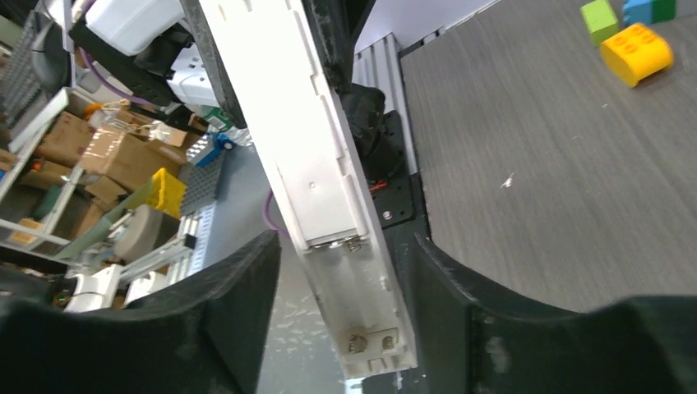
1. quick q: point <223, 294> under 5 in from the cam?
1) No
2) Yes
2
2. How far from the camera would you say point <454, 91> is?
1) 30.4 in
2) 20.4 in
2
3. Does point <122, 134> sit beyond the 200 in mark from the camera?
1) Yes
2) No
2
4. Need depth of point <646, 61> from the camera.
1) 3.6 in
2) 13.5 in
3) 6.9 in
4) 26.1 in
2
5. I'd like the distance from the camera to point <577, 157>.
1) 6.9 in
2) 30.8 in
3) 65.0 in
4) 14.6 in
4
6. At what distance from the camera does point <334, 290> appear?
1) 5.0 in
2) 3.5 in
1
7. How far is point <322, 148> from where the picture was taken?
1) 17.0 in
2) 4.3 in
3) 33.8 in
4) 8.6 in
2
